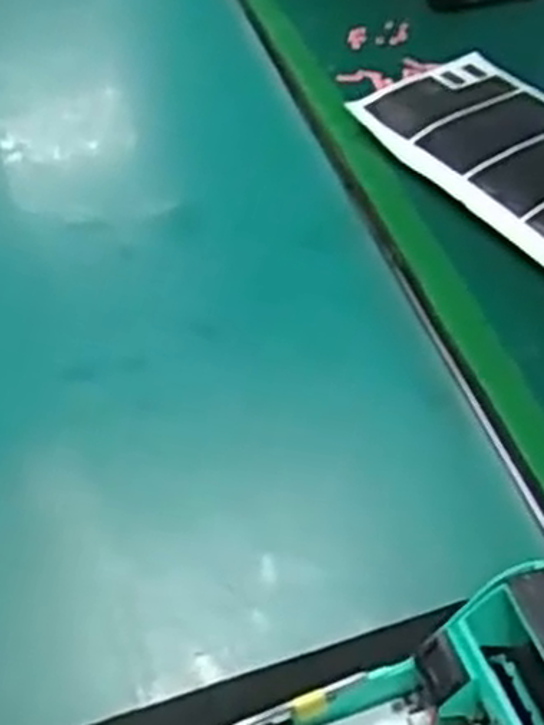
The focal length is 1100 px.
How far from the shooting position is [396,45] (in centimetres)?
62.1

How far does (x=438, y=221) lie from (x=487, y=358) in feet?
0.273

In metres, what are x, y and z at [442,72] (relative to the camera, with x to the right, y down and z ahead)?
(0.091, -0.154, 0.587)

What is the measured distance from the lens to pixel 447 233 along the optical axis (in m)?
0.519

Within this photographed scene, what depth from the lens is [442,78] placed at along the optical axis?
58.4cm

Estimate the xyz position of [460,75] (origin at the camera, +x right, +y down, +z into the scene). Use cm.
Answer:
(10.0, -15.2, 58.6)

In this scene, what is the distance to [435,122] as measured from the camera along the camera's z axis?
0.550 m

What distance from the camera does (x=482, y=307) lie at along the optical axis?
19.42 inches

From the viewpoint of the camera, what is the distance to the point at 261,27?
0.641 m

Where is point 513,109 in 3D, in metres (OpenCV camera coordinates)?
(0.123, -0.129, 0.561)

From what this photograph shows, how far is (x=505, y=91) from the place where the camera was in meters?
0.576

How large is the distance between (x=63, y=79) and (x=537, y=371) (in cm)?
42.1

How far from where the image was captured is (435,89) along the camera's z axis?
576mm

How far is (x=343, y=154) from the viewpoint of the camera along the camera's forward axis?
0.568 metres
